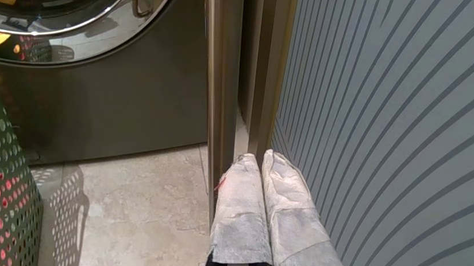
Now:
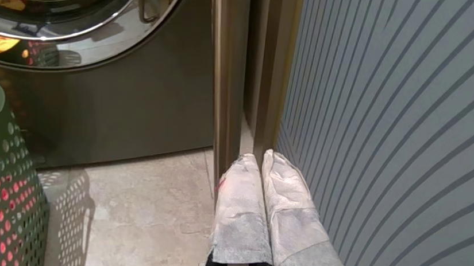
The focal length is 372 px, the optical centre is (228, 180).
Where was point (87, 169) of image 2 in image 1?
[81, 165]
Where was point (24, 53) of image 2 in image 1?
[16, 48]
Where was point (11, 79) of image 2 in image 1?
[3, 75]
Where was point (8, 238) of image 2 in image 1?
[1, 236]
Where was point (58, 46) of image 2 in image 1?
[50, 41]
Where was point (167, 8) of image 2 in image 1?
[161, 3]
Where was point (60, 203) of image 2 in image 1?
[53, 200]
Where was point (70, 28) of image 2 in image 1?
[62, 23]
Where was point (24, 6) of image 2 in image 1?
[15, 0]
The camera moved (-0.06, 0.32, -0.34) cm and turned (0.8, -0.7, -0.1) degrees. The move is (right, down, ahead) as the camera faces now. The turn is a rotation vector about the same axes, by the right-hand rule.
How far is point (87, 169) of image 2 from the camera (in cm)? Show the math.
In image 1: (81, 165)
Lens distortion: small
Without the rotation = (81, 165) rotated by (-0.8, 0.7, 0.1) degrees = (86, 170)
Shift in x = 86 - 87 = -1 px, too small to triangulate
Estimated depth ~ 91.6 cm
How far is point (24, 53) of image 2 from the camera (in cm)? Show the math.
In image 1: (16, 48)
Lens distortion: small
Without the rotation = (16, 48) rotated by (-0.8, 0.7, 0.1) degrees = (23, 54)
Shift in x = 23 - 24 = -1 px, too small to triangulate
Estimated depth ~ 65.0 cm
